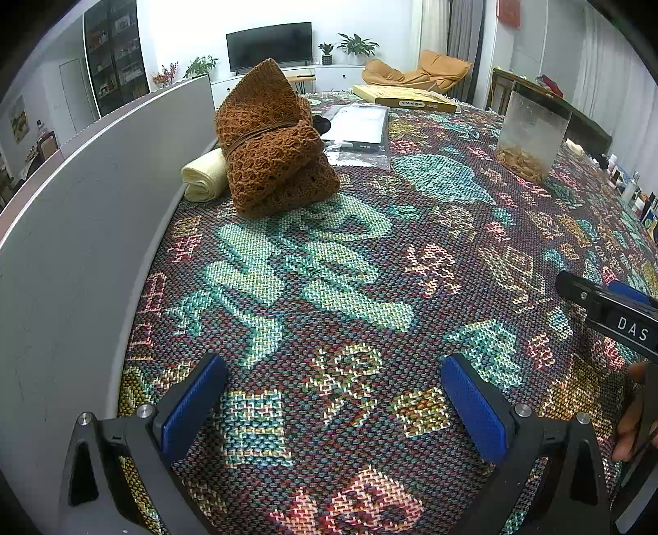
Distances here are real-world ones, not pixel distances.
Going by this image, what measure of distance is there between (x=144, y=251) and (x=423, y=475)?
0.207 m

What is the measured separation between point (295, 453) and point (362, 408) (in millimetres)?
35

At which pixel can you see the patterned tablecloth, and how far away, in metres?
(349,288), 0.137 metres

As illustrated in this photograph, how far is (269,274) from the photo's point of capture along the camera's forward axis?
14.3 centimetres

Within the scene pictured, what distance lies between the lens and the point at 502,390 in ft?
0.309

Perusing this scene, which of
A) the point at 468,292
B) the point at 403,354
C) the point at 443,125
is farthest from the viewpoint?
the point at 443,125

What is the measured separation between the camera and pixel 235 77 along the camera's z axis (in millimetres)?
1949

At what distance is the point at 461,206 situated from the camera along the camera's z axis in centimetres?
18.6

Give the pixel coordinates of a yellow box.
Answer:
(405, 97)

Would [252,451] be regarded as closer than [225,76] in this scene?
Yes

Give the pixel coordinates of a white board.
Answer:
(81, 229)

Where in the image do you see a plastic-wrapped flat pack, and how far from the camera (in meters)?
[357,127], 0.270 meters

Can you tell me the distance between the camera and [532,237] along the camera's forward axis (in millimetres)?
167

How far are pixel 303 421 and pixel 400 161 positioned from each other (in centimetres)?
23.7

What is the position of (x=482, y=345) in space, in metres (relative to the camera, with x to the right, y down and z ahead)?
(0.080, 0.040, 0.111)

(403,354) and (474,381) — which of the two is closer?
(474,381)

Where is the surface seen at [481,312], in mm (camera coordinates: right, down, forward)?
(87, 24, 124)

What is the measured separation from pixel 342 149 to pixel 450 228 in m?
0.138

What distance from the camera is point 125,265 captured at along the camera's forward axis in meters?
0.120

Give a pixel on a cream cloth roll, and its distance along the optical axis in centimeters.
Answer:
[204, 175], 17.3 centimeters

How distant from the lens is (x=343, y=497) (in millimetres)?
70

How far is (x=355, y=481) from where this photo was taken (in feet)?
0.244
